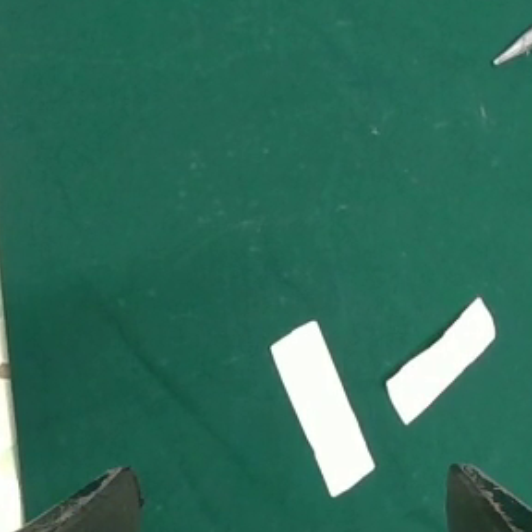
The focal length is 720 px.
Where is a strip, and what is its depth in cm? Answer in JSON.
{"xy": [303, 359], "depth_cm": 28.5}
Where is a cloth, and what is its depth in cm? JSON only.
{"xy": [257, 128], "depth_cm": 26.8}
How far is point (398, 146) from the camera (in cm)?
30.8
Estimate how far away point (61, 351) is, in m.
0.23
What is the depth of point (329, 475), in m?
0.30
